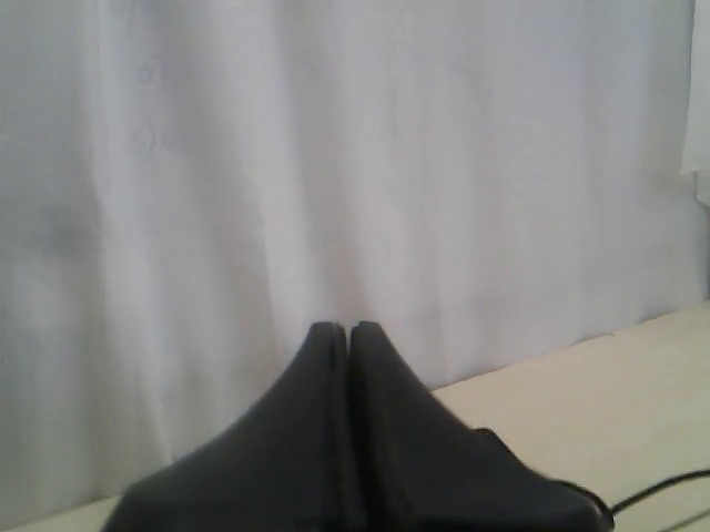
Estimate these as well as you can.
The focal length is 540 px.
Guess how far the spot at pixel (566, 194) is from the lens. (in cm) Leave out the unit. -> 82.3
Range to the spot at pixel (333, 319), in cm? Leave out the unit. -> 71.7
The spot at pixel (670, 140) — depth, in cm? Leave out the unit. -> 88.0
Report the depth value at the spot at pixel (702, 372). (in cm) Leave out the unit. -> 74.9
